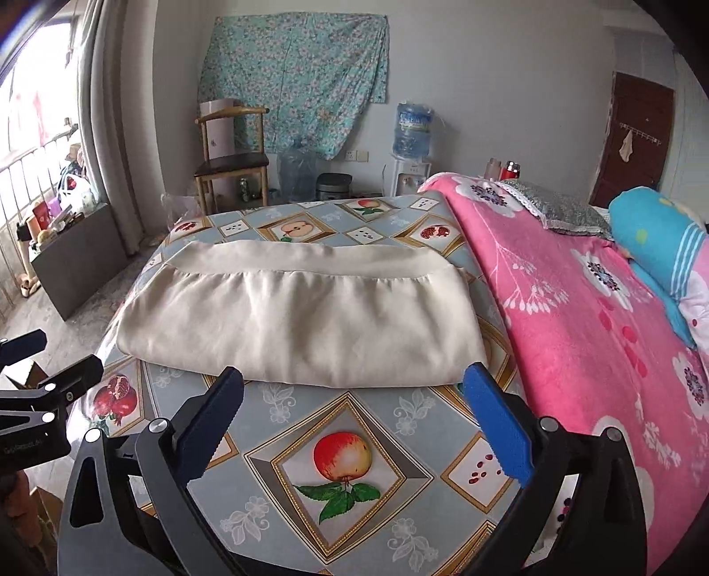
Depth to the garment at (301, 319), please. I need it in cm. About 30.7 centimetres.
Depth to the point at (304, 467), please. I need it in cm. About 21.6 centimetres.
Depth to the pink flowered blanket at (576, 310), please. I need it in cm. About 36.3 centimetres.
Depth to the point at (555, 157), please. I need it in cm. About 177.6 centimetres.
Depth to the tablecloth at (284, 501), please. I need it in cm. About 18.8 centimetres.
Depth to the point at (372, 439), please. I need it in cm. About 24.4 centimetres.
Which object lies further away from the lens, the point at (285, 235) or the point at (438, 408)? The point at (285, 235).
